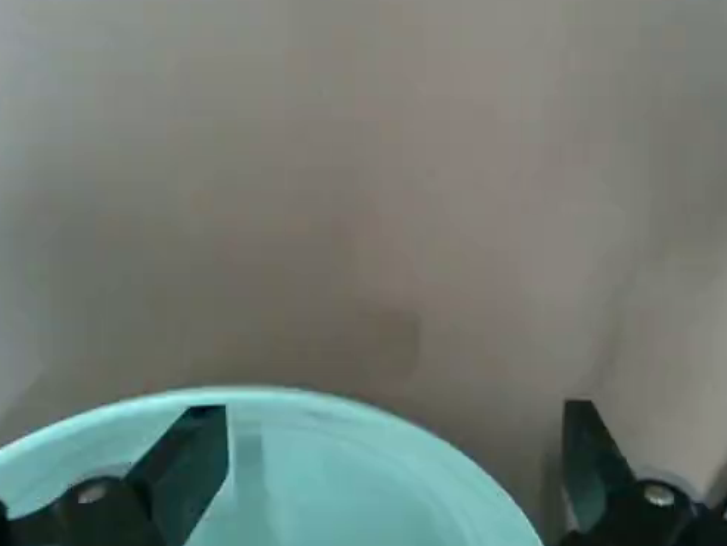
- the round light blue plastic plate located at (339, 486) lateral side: Left
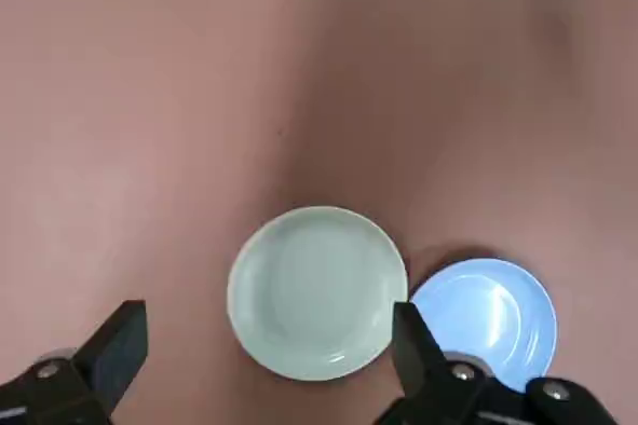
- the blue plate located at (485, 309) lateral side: Right
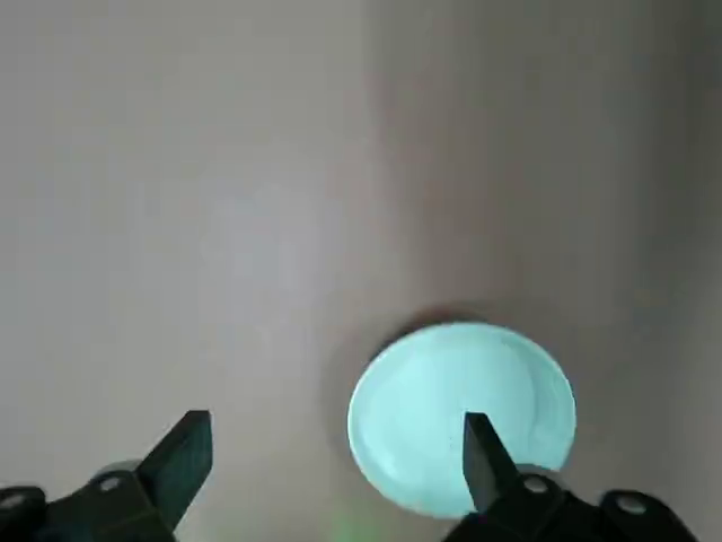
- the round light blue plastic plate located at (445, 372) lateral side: Right
